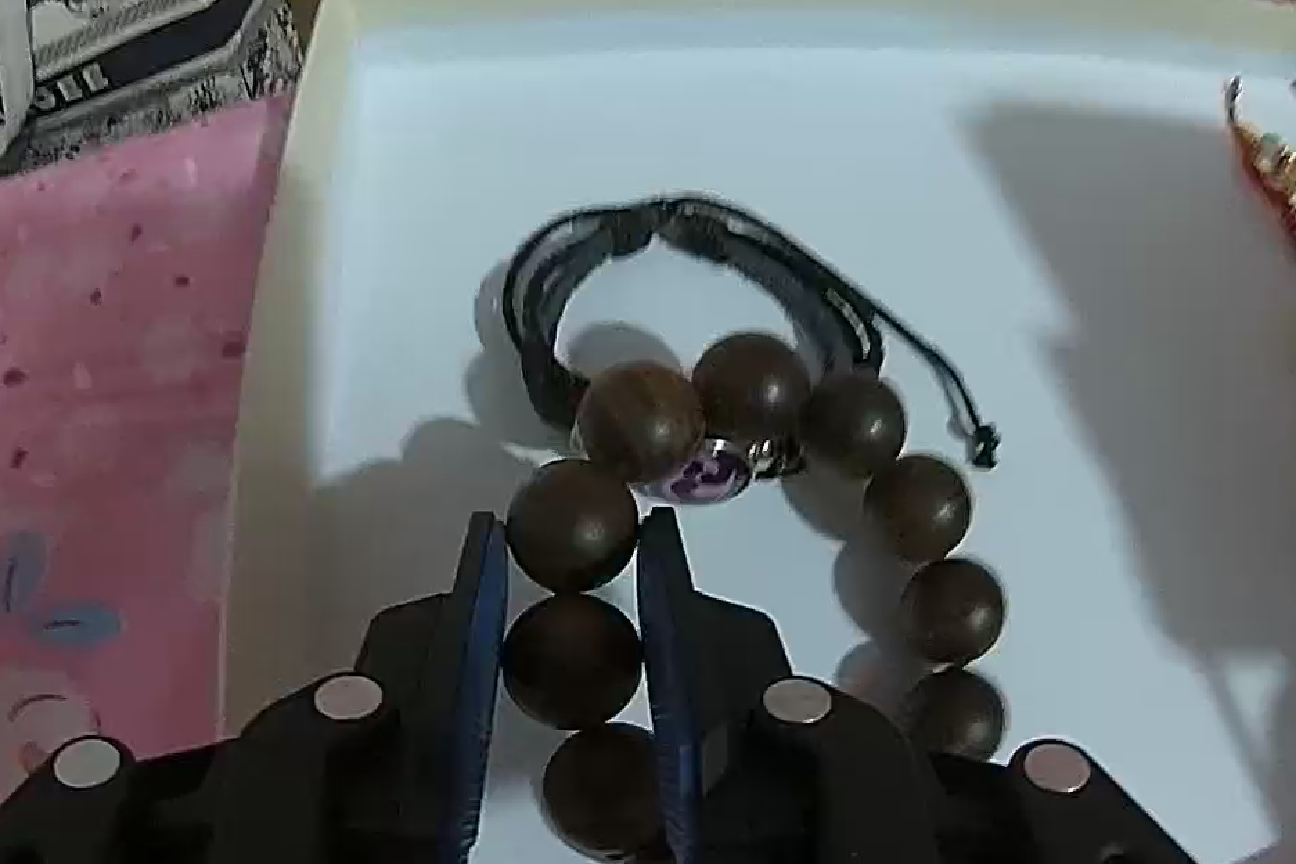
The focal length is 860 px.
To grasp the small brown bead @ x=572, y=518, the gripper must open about 1.7 cm.
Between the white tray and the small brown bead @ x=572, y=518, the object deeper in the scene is the white tray.
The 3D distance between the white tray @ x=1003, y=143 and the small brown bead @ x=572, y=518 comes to 15.7 cm.
